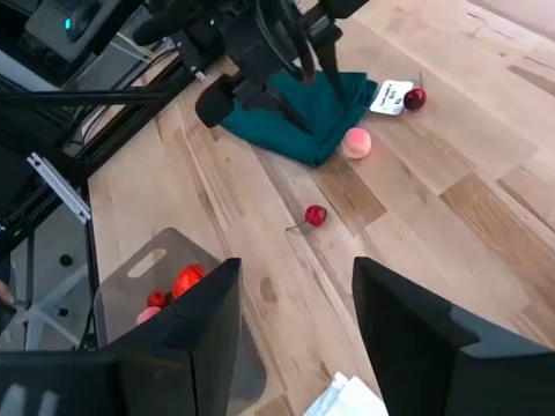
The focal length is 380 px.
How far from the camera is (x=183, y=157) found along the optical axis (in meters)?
0.602

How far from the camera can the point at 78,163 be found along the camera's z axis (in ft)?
2.362

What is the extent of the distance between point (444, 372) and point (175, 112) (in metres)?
0.678

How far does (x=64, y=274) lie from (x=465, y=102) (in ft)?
7.450

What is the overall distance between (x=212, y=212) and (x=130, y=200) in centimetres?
20.0

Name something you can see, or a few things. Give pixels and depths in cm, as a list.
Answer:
- small white tag (390, 95): 43.8 cm
- dark green cloth (276, 133): 49.9 cm

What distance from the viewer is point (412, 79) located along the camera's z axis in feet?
1.426

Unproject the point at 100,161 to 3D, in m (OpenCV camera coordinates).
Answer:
(-0.351, -0.092, 0.729)

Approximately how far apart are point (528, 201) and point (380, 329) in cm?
30.3

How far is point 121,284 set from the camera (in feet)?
1.470

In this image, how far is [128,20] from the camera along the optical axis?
1009 mm

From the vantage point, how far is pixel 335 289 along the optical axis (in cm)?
37.5

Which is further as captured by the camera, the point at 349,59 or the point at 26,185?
the point at 26,185

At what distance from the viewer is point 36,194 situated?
79.4 centimetres

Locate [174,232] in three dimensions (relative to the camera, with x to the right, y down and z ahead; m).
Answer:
(-0.116, 0.028, 0.417)

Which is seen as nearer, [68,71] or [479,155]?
[479,155]

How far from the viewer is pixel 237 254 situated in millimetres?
459

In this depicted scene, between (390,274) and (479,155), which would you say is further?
(479,155)
